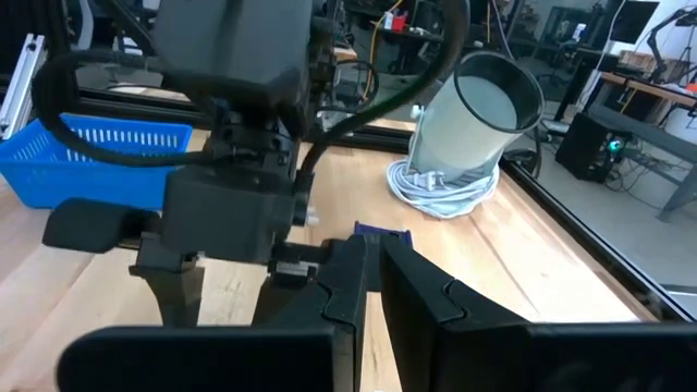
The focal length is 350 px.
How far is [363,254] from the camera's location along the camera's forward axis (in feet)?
0.294

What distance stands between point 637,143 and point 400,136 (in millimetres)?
3293

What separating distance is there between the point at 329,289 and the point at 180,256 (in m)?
0.151

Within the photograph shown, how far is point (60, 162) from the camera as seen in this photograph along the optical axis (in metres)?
0.311

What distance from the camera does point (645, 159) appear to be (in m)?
2.903

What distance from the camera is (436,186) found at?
0.466 metres

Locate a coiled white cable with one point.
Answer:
(442, 186)

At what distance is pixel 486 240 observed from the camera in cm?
42.9

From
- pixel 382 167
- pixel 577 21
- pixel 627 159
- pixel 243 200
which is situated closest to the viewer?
pixel 243 200

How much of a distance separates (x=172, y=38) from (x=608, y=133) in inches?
138.56

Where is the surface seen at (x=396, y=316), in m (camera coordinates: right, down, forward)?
(0.012, 0.030, 0.086)

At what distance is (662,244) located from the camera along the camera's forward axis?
2336 millimetres

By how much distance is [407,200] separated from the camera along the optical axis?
462 mm

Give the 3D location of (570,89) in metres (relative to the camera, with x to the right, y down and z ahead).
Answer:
(2.320, -1.077, 3.650)

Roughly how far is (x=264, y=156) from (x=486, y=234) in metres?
0.337

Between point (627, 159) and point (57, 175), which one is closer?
point (57, 175)

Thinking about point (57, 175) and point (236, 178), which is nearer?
point (236, 178)

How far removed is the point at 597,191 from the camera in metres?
2.952
